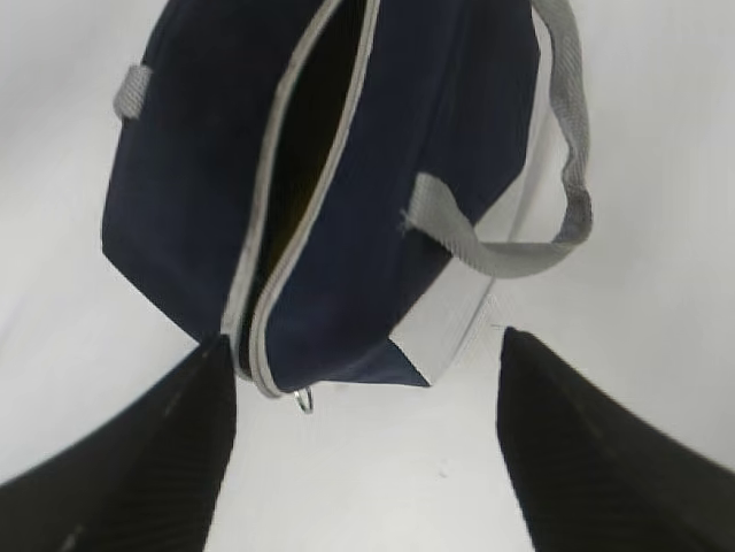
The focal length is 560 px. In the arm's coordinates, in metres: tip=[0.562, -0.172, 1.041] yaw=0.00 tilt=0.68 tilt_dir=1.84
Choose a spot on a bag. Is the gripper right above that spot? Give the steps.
Bag: pixel (401, 173)
Where the gripper would land: (439, 380)
Offset right in the image ≈ 0.004 m
Offset up in the image ≈ 0.060 m
Image right, in the arm's axes = (cos(yaw), sin(yaw)) = (cos(0.00), sin(0.00)) = (1.000, 0.000)
Image up, in the arm's axes = (-sin(yaw), cos(yaw)) = (0.000, 1.000)
Move = offset right × image right + offset up × image up = 0.004 × (1.000, 0.000) + 0.060 × (0.000, 1.000) = (0.004, 0.060) m
Target = tip + move = (0.562, -0.172) + (0.004, 0.060) = (0.566, -0.112) m
Length of the move = √(0.004² + 0.060²) = 0.060 m
Lined up (within 0.02 m)? 0.060 ≥ 0.02, so no
